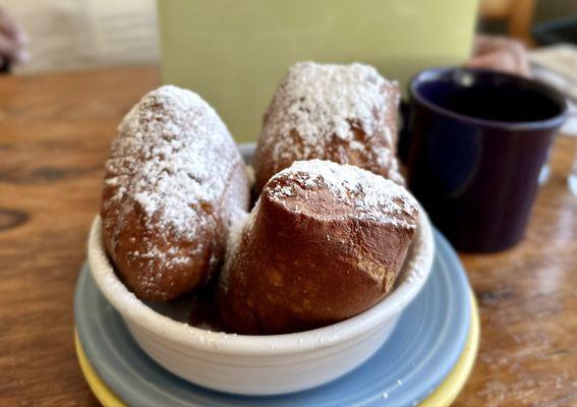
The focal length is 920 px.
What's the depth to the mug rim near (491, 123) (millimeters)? 443
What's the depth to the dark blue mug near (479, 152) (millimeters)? 452
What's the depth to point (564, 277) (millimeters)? 456
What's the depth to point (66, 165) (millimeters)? 541
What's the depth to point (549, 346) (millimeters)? 412
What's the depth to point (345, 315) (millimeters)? 353
